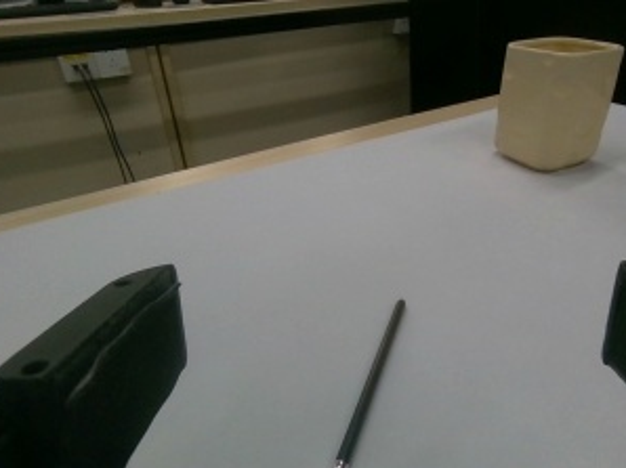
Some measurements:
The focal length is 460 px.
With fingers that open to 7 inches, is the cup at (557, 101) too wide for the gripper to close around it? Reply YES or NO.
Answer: NO.
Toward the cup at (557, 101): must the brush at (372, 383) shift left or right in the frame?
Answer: Right.
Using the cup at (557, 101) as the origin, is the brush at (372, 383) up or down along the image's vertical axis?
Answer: Down.
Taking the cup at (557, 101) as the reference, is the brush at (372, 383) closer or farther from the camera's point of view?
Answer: Closer.
